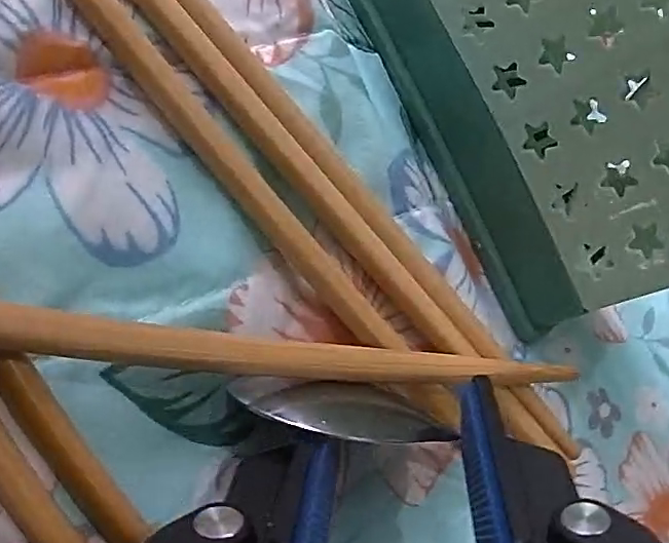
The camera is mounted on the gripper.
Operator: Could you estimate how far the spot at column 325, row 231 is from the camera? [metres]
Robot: 0.141 metres
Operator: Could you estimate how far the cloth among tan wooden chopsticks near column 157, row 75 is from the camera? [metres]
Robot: 0.119 metres
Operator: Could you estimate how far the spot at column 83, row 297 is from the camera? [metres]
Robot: 0.102 metres
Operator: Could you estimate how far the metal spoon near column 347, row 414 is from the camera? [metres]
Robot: 0.114 metres
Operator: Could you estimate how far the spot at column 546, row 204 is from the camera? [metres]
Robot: 0.171 metres
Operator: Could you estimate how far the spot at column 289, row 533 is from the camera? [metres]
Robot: 0.081 metres
